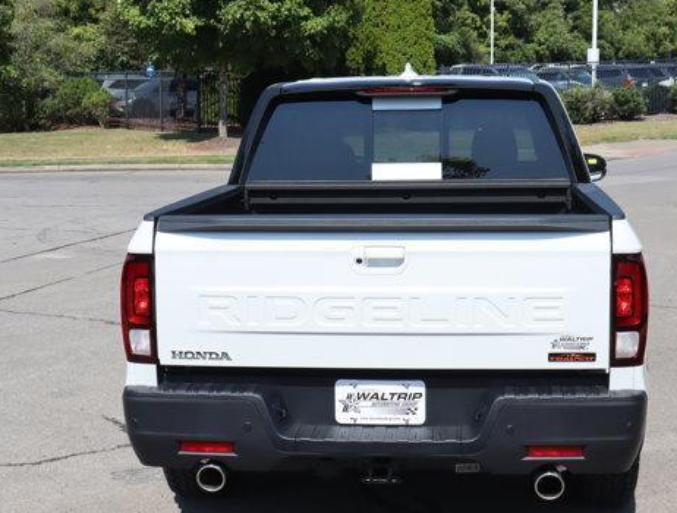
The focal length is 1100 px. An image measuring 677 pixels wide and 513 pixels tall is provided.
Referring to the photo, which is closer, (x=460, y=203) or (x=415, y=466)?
(x=415, y=466)

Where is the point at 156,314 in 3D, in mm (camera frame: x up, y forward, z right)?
(-227, 4340, -714)

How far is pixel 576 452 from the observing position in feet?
13.5

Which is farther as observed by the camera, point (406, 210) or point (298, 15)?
point (298, 15)

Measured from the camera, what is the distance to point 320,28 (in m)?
29.0

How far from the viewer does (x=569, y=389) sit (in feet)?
13.6

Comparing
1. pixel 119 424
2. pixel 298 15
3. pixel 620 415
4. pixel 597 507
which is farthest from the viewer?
pixel 298 15

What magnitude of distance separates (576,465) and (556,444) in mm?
159

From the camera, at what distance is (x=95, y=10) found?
6816cm

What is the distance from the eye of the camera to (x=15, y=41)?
120ft

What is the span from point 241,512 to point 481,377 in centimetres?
162

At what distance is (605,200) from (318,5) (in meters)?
26.2

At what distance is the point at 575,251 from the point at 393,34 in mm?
32129

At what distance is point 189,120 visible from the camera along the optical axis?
37.0 m

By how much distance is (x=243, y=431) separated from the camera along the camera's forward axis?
4.22 m

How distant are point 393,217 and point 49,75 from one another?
115ft

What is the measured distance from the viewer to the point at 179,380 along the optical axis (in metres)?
4.40

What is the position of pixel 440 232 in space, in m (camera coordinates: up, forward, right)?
(0.09, 4.13, 0.38)

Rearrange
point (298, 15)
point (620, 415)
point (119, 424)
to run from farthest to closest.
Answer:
1. point (298, 15)
2. point (119, 424)
3. point (620, 415)

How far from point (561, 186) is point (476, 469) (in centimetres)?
176

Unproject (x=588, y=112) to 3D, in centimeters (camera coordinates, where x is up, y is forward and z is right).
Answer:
(459, 3490, 794)

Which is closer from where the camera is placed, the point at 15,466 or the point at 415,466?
the point at 415,466

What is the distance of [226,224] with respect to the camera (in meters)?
4.21
